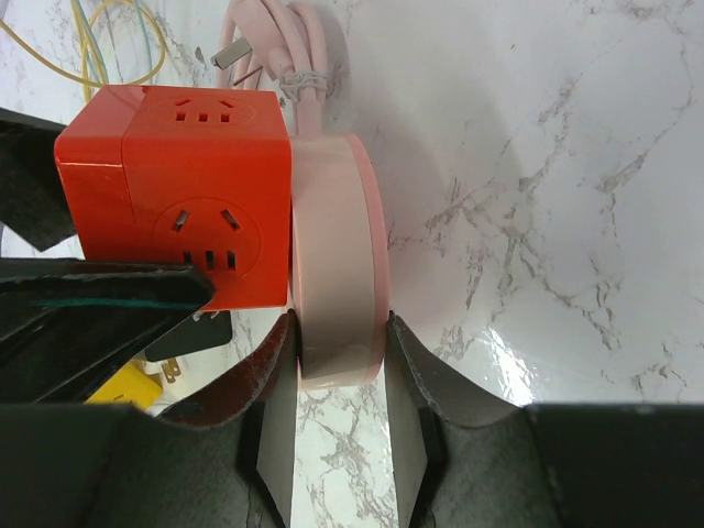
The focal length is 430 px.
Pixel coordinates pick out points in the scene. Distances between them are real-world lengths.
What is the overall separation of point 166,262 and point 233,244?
0.066ft

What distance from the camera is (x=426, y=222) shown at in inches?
7.46

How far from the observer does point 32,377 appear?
0.114 meters

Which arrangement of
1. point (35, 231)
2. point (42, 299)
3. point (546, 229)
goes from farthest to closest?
point (35, 231)
point (546, 229)
point (42, 299)

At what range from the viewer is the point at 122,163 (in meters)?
0.109

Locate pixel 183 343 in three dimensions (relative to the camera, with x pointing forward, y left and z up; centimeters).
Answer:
(26.2, 10.2, -4.8)

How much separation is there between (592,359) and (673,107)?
0.086 m

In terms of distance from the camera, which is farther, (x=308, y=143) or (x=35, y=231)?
(x=35, y=231)

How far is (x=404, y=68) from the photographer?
19.1 centimetres

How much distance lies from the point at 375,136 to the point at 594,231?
0.104 metres

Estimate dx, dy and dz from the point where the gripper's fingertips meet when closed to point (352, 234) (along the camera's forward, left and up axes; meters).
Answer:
(-0.020, -0.003, 0.030)

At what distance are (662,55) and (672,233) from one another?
5.5 centimetres

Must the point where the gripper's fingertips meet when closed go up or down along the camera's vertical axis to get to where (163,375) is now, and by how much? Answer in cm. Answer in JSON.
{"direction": "down", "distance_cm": 7.2}

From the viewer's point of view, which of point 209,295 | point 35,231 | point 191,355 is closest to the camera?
point 209,295

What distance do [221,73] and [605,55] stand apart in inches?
6.98

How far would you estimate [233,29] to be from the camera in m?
0.221

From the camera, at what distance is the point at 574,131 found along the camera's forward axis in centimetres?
14.9

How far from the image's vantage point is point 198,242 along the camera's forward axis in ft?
0.414

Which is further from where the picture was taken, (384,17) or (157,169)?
(384,17)

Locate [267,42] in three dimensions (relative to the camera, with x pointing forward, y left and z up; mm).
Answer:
(198, 38, 103)

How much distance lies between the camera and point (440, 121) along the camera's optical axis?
0.182 m

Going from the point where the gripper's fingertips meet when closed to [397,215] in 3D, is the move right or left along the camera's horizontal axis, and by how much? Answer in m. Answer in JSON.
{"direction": "right", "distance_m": 0.024}

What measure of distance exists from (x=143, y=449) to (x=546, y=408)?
0.032 metres

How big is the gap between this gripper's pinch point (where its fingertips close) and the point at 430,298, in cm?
5.7

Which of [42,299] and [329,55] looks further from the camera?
[329,55]

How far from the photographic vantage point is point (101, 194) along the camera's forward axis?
111 mm

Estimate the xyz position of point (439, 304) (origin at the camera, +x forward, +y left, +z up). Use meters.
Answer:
(0.189, -0.039, -0.017)
